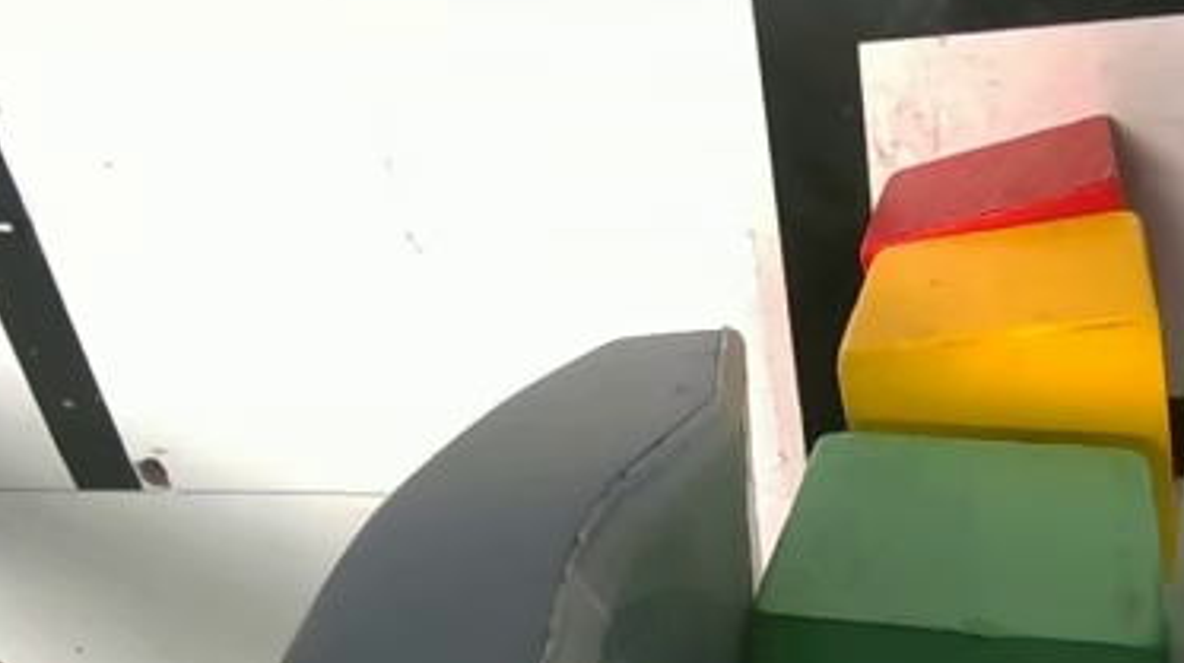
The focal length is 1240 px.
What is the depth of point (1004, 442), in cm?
15.1
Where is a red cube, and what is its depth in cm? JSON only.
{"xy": [1052, 172], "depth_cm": 19.6}
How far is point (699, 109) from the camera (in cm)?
23.0
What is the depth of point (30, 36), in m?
0.25
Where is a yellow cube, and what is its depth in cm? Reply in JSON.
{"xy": [1001, 331], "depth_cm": 15.3}
